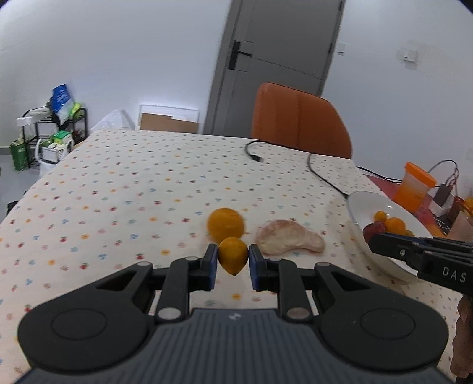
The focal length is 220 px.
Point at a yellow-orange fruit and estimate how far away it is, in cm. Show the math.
Location: (233, 255)
Endpoints: (221, 265), (244, 242)
Apparent size = sqrt((244 - 221)^2 + (265 - 242)^2) = 33 px
Actual size: about 2.1 cm
Depth = focal length * actual size / apparent size = 220 * 2.1 / 33 = 14.0 cm
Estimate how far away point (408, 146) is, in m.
0.82
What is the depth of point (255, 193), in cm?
33.1
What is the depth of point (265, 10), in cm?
118.6
